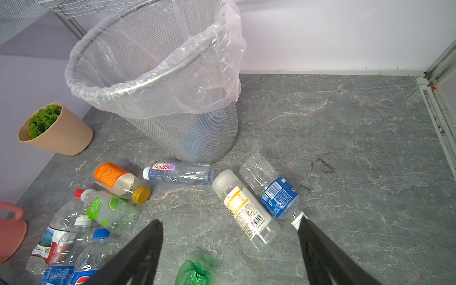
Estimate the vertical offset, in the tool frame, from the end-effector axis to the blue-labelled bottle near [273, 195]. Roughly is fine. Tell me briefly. It's 14 centimetres down.
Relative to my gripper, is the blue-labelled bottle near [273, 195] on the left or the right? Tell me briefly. Looks like right.
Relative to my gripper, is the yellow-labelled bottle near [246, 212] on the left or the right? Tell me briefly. Looks like right.
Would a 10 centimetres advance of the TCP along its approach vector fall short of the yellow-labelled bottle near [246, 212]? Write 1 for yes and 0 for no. 1
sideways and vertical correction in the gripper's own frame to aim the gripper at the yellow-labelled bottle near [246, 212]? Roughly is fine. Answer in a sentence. Move the gripper 3 centimetres to the right and 17 centimetres down.
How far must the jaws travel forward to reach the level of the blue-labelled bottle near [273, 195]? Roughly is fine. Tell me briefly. About 16 centimetres, forward only.
